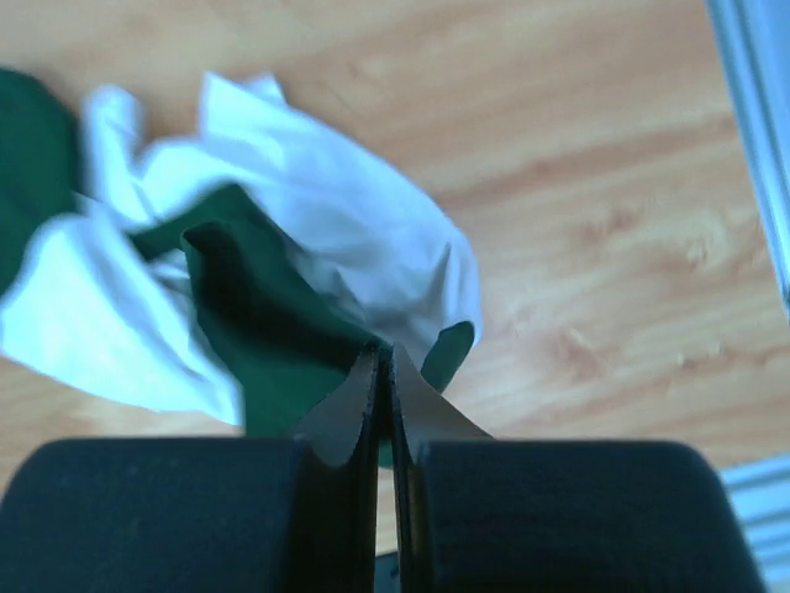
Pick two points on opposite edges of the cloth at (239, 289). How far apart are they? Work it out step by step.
Physical span ~ 24.2 cm
Opposite edges: (238, 422), (242, 85)
Apparent span = sqrt((242 - 238)**2 + (422 - 85)**2) = 337 px
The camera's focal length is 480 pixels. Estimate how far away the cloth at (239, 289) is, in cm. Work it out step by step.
Distance = focal length * physical span / apparent span = 480 * 24.2 / 337 = 34.5 cm
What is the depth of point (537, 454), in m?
0.033
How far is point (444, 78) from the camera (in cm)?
35.9
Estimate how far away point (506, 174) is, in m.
0.360
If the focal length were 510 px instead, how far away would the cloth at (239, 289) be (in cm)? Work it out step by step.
Distance = focal length * physical span / apparent span = 510 * 24.2 / 337 = 36.6 cm
